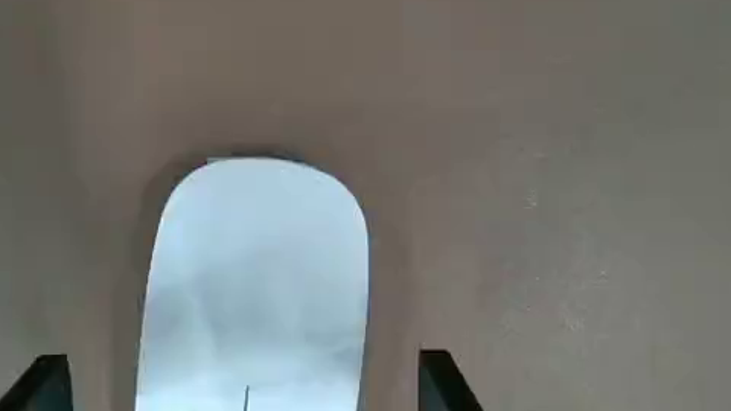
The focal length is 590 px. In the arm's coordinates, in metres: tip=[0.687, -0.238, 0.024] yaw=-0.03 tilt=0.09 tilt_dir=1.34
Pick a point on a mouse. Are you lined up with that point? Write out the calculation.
Mouse: pixel (247, 332)
Where the gripper would land: (249, 356)
Offset right in the image ~ 0.000 m
Offset up in the image ~ 0.007 m
Image right, in the arm's axes = (cos(yaw), sin(yaw)) = (cos(-0.03), sin(-0.03)) = (1.000, -0.030)
Image up, in the arm's axes = (-sin(yaw), cos(yaw)) = (0.030, 1.000)
Move = offset right * image right + offset up * image up = 0.000 * (1.000, -0.030) + 0.007 * (0.030, 1.000) = (0.000, 0.007) m
Goal = tip + move = (0.687, -0.238) + (0.000, 0.007) = (0.687, -0.231) m
Distance to move = sqrt(0.000**2 + 0.007**2) = 0.007 m
Lined up (within 0.02 m)? 0.007 < 0.02, so yes
